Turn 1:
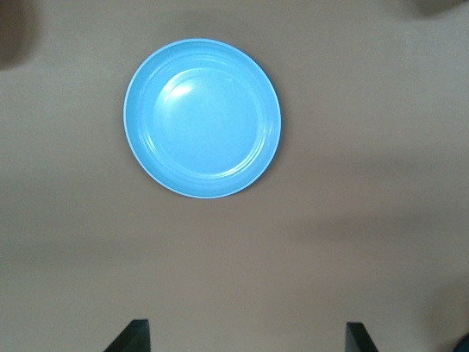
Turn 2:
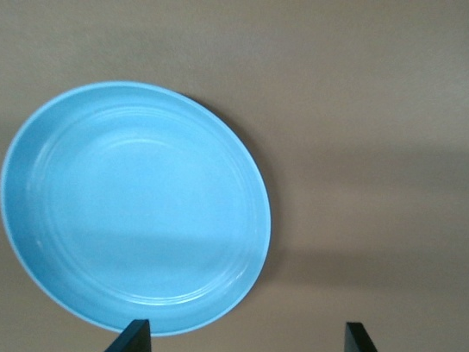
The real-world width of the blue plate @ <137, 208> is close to 7.9 in.
